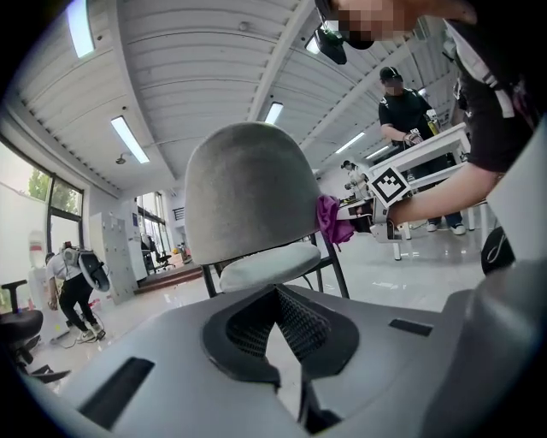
The distance from the camera to the cloth at pixel x=332, y=221 is 31 centimetres.
In terms of distance to the camera, between the spot at x=367, y=225 and the spot at x=212, y=107 the larger belongs to the spot at x=212, y=107.
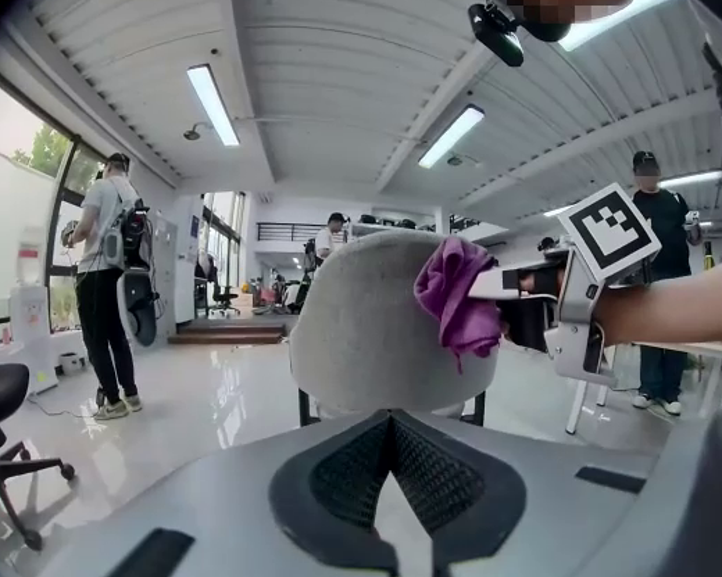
The distance from the camera to the cloth at pixel x=457, y=297 is 21 centimetres.
In terms of distance to the camera, between the spot at x=439, y=156 and the spot at x=507, y=222 the larger belongs to the spot at x=507, y=222.
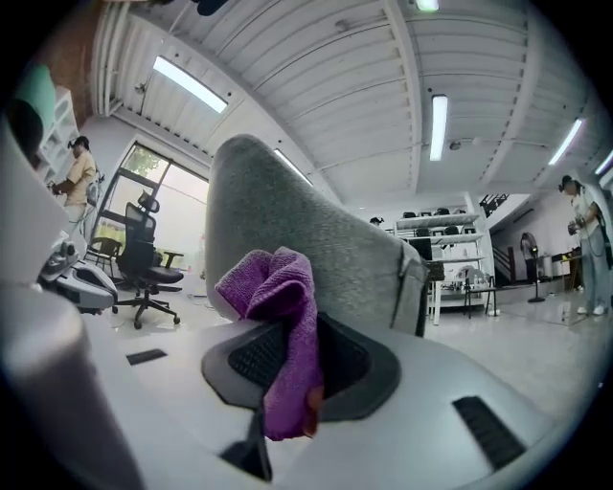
The distance from the camera to the cloth at pixel x=301, y=345 is 9 centimetres.
In terms of distance to the camera, between the spot at x=255, y=168 and the spot at x=408, y=180 the larger belongs to the spot at x=408, y=180.
